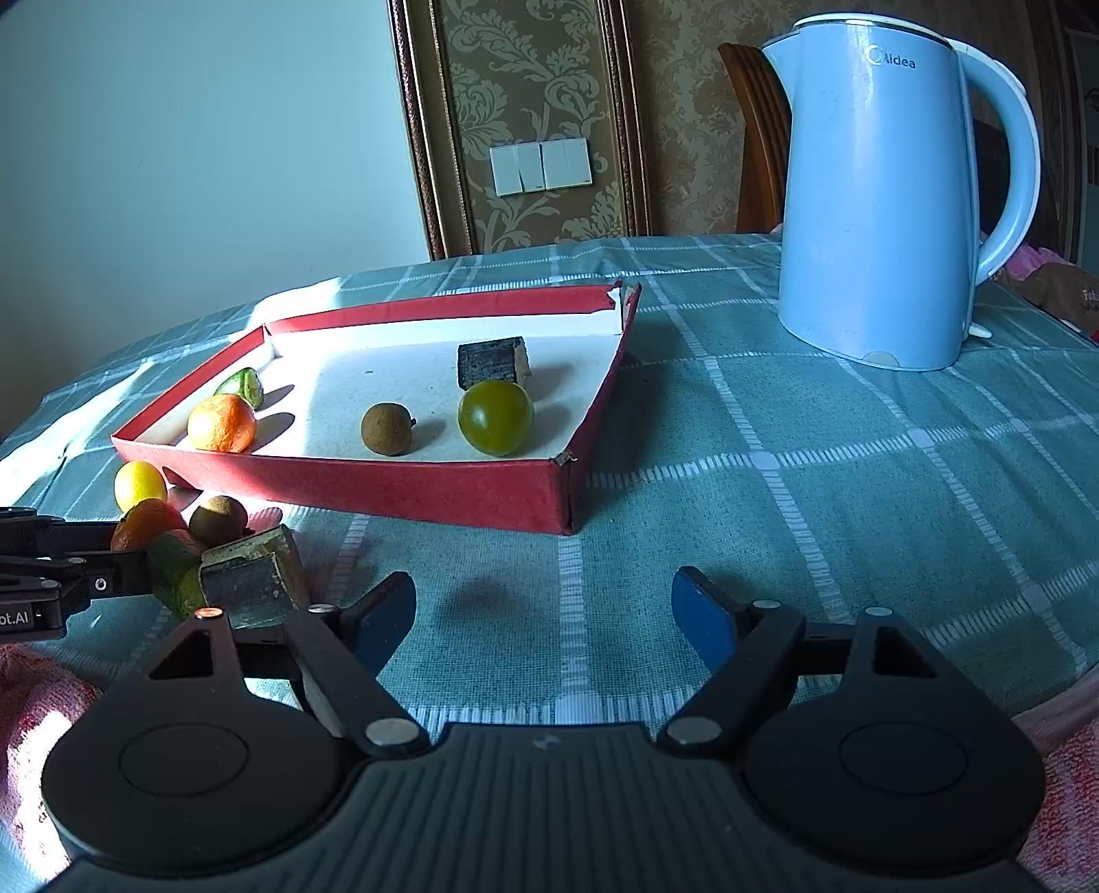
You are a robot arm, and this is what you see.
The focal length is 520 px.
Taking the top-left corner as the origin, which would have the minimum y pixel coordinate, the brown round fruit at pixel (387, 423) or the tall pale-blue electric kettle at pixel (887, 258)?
the tall pale-blue electric kettle
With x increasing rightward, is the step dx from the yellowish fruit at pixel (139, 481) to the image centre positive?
yes
